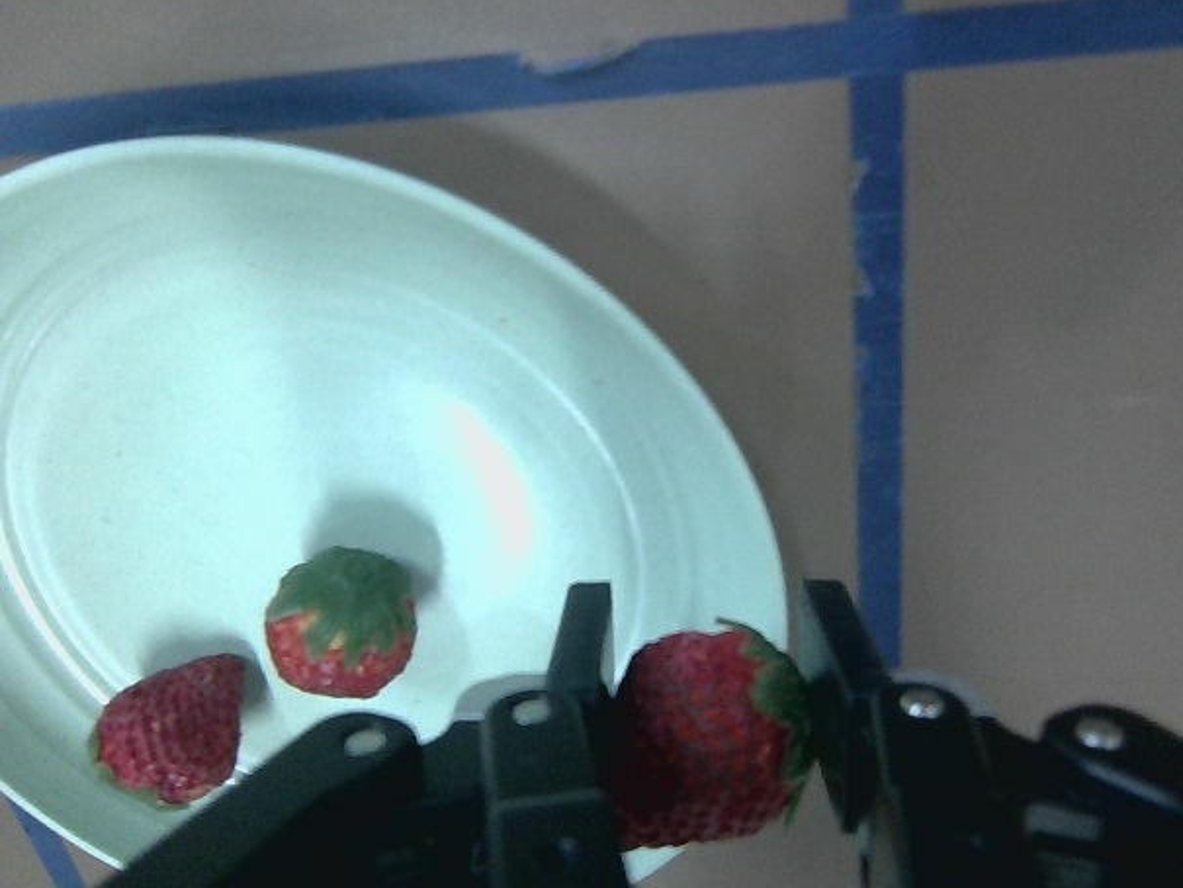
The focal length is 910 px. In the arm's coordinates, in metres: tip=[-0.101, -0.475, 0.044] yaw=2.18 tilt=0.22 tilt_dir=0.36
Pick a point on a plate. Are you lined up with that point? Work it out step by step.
Plate: at (280, 351)
Where the gripper would land: (707, 637)
Offset right in the picture: about -0.092 m
Offset up in the picture: about 0.035 m
Picture right, in the arm's axes = (cos(yaw), sin(yaw)) = (cos(2.18), sin(2.18)) = (-0.572, 0.820)
Picture up, in the arm's axes = (-sin(yaw), cos(yaw)) = (-0.820, -0.572)
Move = offset right * picture right + offset up * picture up = -0.092 * (-0.572, 0.820) + 0.035 * (-0.820, -0.572) = (0.024, -0.095) m
Goal = tip + move = (-0.101, -0.475) + (0.024, -0.095) = (-0.077, -0.570) m
Distance to move = sqrt(0.024^2 + (-0.095)^2) = 0.098 m
Lined up (within 0.02 m)? 0.098 >= 0.02, so no
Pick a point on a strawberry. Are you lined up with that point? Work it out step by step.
Strawberry: at (341, 628)
Where the gripper would land: (707, 637)
Offset right in the picture: about -0.080 m
Offset up in the picture: about -0.021 m
Picture right, in the arm's axes = (cos(yaw), sin(yaw)) = (cos(2.18), sin(2.18)) = (-0.572, 0.820)
Picture up, in the arm's axes = (-sin(yaw), cos(yaw)) = (-0.820, -0.572)
Move = offset right * picture right + offset up * picture up = -0.080 * (-0.572, 0.820) + (-0.021) * (-0.820, -0.572) = (0.063, -0.054) m
Goal = tip + move = (-0.101, -0.475) + (0.063, -0.054) = (-0.038, -0.529) m
Distance to move = sqrt(0.063^2 + (-0.054)^2) = 0.083 m
Lined up (within 0.02 m)? 0.083 >= 0.02, so no
